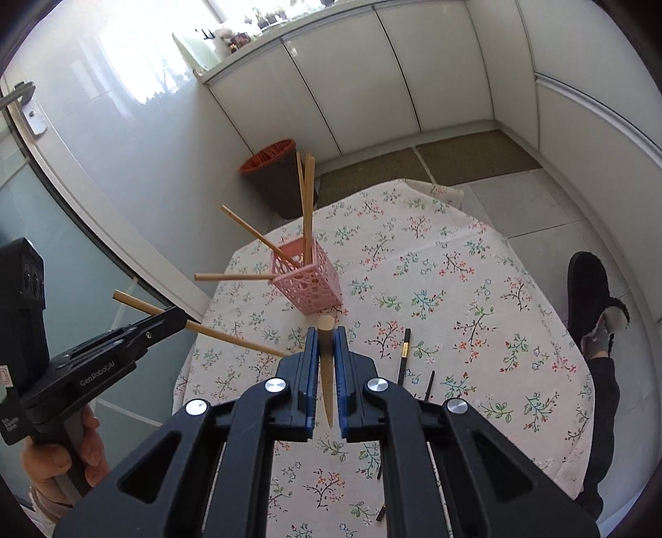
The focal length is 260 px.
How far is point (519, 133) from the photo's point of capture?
701 mm

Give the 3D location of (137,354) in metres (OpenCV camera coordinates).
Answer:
(-0.114, 0.048, 0.116)

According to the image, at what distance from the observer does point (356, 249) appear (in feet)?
1.49

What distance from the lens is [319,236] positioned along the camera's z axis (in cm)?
51.0

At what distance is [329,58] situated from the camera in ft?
2.47

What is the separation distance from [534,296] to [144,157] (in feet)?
3.12

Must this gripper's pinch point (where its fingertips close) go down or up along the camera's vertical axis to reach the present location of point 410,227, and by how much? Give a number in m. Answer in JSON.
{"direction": "up", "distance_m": 0.119}

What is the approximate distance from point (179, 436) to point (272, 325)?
1.274ft

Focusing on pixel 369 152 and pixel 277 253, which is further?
pixel 369 152

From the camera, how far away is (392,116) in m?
0.95

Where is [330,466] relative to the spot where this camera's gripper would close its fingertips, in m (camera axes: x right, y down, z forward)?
(0.004, 0.199, 0.117)

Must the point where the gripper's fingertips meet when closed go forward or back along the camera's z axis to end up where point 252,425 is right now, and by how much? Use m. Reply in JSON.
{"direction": "back", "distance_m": 0.074}

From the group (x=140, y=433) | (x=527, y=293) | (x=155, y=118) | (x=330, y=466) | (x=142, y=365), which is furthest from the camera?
(x=155, y=118)

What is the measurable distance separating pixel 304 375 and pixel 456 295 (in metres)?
0.30

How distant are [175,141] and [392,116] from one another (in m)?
0.88

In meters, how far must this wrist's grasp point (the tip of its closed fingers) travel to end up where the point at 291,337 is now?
0.28

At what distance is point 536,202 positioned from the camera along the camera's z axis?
23.99 inches

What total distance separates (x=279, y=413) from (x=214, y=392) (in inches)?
16.01

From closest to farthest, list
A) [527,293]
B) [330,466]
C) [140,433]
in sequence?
[330,466] < [527,293] < [140,433]

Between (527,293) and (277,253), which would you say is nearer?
(527,293)

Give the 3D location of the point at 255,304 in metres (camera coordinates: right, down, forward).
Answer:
(-0.138, 0.059, 0.482)

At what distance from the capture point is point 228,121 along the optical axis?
96.4cm

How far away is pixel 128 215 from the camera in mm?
496

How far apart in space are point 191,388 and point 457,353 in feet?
1.51

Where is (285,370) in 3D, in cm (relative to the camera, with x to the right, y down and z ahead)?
(-1.5, 3.6, 9.0)

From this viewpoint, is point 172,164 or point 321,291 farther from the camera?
point 172,164

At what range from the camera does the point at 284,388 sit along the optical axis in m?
0.07
